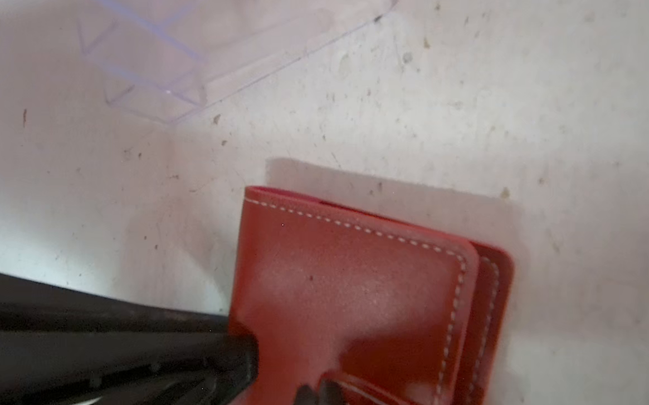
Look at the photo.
**The spot at pixel [554, 95] from the spot at pixel [438, 264], distance in centimetres? Format: JSON**
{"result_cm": 4.8}

**If I'm looking through this camera, how far away is the spot at pixel [510, 401] in centimetres? Format: JSON**
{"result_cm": 10.1}

**What is the distance between the camera and the spot at pixel [489, 156] in centimetres? Format: JSON**
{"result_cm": 10.0}

**Looking at this photo, would you say the spot at pixel [312, 118] is nearer to the camera than the spot at pixel [554, 95]? Format: JSON**
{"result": false}

**Please determine how far apart the spot at pixel [510, 401] and the spot at pixel [595, 291] are. In centimetres, please. Format: JSON**
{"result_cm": 3.4}

**Say whether the spot at pixel [595, 291] is located less than 6 centimeters from the camera that shot this. Format: JSON**
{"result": false}

**Can you measure the spot at pixel [312, 118] to the spot at pixel [445, 286] in centimetres? Format: JSON**
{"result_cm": 6.4}

**is the spot at pixel [438, 264] closer than 4 centimeters to the camera
Format: JSON**
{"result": false}

